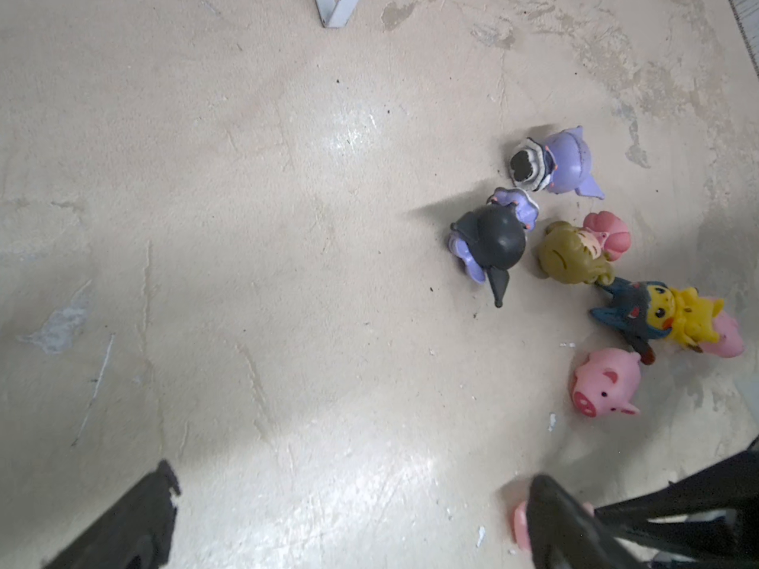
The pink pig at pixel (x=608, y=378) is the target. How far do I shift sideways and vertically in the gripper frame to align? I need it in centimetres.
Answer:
right: 16.2 centimetres / down: 7.8 centimetres
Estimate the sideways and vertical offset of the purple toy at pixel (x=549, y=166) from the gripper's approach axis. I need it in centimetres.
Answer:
right: 13.1 centimetres / up: 2.9 centimetres
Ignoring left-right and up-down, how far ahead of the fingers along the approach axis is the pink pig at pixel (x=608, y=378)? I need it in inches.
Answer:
5.0 inches
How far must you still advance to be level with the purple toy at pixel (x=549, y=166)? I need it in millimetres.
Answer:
194 millimetres
